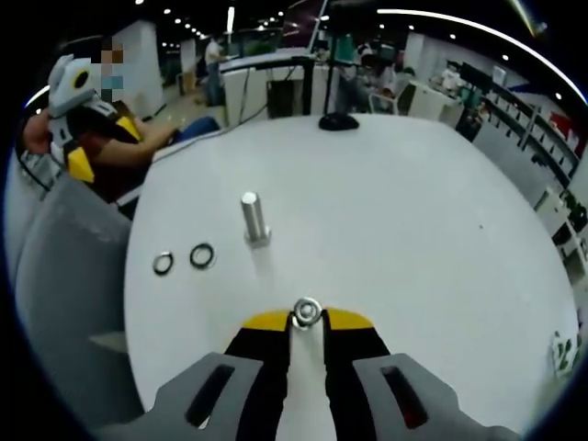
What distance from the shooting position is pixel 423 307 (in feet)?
0.584

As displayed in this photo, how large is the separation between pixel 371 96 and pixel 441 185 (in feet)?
5.564

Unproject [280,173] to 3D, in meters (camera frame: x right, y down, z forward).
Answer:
(-0.034, -0.085, 0.314)

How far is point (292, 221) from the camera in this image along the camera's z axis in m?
0.250

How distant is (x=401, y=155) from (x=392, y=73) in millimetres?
1698

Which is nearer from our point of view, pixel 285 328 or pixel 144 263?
pixel 285 328

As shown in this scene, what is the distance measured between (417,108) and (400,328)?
3124 millimetres

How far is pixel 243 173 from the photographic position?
0.313 metres

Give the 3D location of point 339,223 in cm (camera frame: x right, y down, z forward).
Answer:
(5.0, -0.1, 25.1)

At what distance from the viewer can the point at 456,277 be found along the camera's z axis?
198mm

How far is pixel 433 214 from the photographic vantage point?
271 millimetres

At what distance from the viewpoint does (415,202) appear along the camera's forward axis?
28.6 centimetres

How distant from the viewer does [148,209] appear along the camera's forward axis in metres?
0.257

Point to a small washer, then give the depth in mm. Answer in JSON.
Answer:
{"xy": [306, 310], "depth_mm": 131}

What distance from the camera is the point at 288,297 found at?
188mm

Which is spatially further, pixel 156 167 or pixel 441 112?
pixel 441 112

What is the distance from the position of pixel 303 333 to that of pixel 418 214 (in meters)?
0.242
